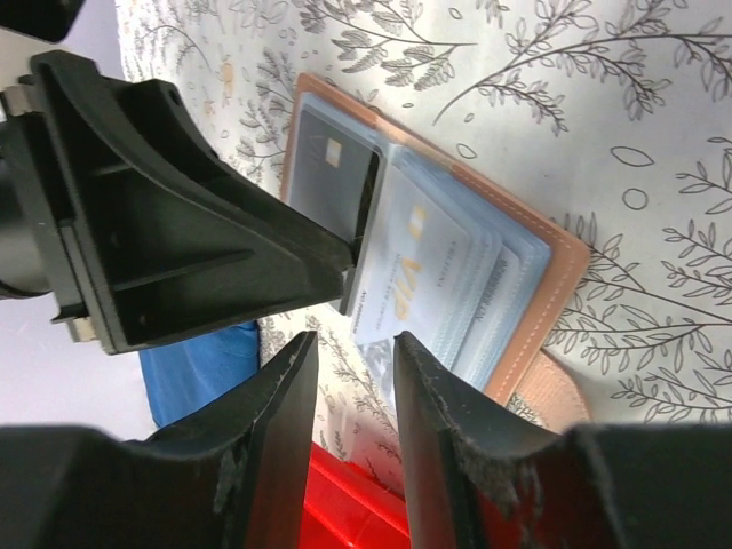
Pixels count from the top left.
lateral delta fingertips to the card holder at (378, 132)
9 millimetres to the right
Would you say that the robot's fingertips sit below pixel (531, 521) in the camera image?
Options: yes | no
no
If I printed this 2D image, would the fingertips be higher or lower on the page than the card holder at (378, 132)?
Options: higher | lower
lower
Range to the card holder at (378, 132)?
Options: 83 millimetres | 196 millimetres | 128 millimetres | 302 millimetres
196 millimetres
